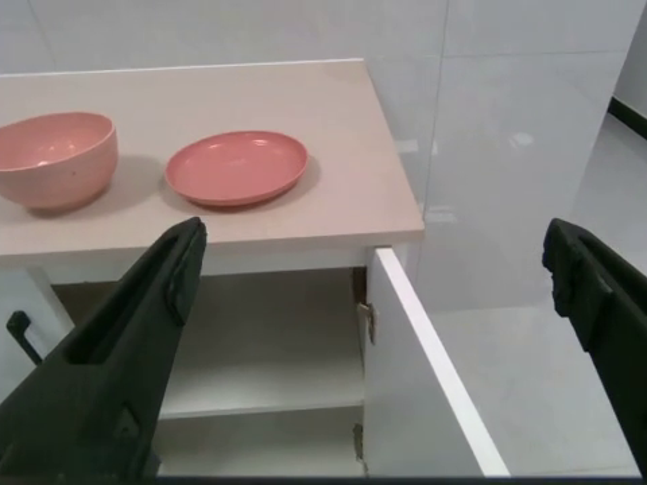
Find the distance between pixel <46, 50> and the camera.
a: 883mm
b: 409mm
a
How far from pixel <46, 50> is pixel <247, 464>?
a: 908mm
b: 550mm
a
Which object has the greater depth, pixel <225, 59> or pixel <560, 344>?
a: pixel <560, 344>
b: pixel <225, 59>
a
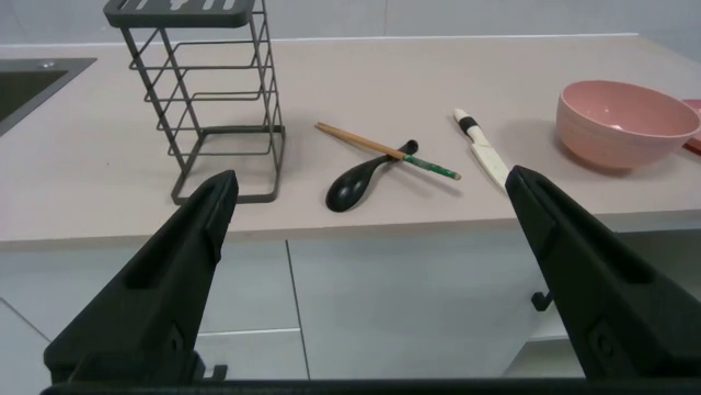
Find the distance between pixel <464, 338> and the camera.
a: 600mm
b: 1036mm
a
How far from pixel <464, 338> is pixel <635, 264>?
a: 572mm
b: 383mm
a
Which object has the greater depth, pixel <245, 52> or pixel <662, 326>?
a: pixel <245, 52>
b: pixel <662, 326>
a
